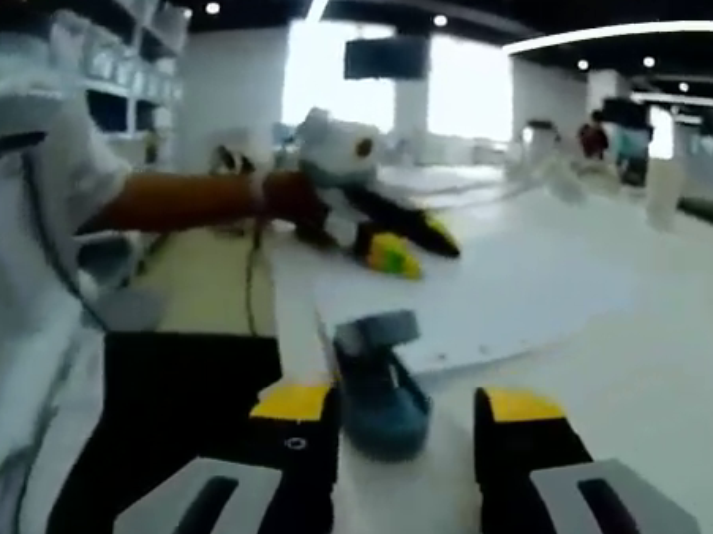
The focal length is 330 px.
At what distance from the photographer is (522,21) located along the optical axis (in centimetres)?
350.0

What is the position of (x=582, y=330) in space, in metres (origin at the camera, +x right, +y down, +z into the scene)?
(0.146, 0.046, 0.183)

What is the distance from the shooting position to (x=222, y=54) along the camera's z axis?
3595mm

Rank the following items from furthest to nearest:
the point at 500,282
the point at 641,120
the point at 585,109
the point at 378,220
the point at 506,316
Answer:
the point at 585,109
the point at 641,120
the point at 378,220
the point at 500,282
the point at 506,316

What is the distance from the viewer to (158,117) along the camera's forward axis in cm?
287.8

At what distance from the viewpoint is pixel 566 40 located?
3.357 meters

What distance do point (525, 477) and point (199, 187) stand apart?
0.433 m

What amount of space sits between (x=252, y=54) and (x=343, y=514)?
4862mm

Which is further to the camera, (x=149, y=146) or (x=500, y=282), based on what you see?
(x=149, y=146)

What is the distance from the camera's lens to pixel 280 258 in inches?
12.62

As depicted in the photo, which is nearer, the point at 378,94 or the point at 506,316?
the point at 506,316

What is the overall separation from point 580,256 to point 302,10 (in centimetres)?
493.5

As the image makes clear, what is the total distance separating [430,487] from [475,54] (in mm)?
5637

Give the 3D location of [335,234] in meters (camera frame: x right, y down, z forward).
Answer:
(-0.019, -0.030, 0.308)

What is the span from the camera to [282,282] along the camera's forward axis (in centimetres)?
27.3

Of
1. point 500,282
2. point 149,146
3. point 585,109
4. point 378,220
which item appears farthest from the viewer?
point 585,109

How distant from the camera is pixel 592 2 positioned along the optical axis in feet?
7.647

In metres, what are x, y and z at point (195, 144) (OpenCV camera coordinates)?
(-2.193, -1.553, 3.901)

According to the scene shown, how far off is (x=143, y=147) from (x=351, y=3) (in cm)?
359.2

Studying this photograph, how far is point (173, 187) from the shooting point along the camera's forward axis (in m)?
0.381

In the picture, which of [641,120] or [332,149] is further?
[641,120]

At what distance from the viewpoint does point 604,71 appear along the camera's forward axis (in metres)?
3.932

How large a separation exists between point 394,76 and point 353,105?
2383mm
